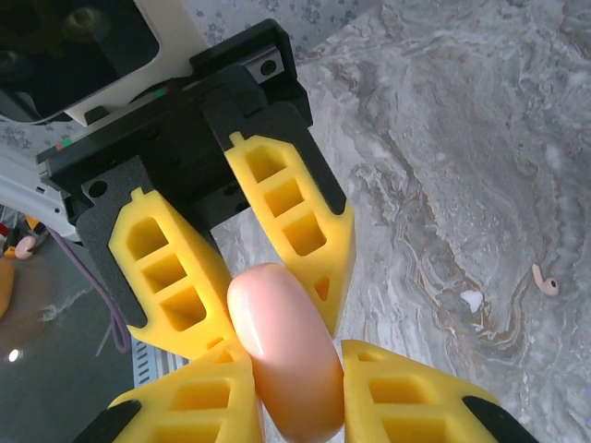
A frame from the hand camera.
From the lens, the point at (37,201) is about 385 millimetres away.
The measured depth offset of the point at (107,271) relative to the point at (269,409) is 26 millimetres.
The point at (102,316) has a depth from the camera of 570 millimetres.
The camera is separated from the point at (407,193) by 436 millimetres.
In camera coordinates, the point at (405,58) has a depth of 546 millimetres.
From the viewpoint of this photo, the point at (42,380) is 560 millimetres away.
